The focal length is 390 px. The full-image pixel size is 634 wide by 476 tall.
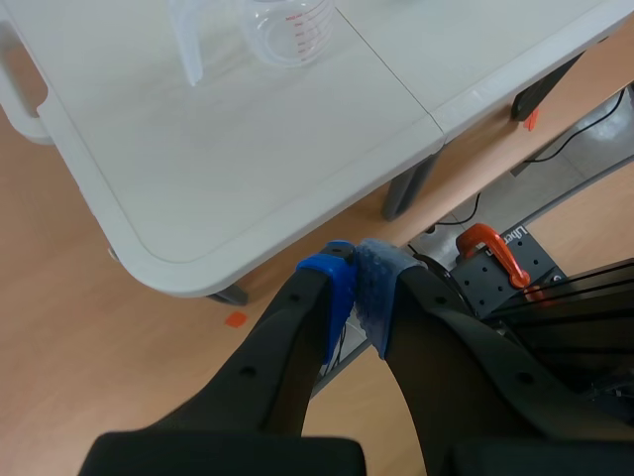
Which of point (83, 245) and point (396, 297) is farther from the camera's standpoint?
point (83, 245)

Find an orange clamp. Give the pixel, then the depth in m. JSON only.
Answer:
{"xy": [490, 248], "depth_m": 0.495}

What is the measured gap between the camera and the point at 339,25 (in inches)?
13.97

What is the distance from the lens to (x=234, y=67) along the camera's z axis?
346mm

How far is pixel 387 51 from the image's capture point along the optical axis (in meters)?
0.345

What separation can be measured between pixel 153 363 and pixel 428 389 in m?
0.478

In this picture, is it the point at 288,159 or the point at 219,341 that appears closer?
the point at 288,159

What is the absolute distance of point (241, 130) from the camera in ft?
1.083

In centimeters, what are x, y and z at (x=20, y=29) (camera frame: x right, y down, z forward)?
(-28.0, -20.2, 36.1)

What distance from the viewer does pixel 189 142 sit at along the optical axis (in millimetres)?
327

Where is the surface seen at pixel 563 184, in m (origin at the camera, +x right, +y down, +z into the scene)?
(0.783, -0.196, 1.245)

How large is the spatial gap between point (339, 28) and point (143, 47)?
0.594 feet

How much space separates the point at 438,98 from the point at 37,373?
0.565 m

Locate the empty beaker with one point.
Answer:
(287, 26)

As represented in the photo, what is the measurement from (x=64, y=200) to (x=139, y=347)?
0.780 ft

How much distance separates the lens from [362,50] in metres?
0.346

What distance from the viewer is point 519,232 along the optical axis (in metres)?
0.504

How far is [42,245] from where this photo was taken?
20.87 inches

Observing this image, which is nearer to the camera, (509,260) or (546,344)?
(546,344)
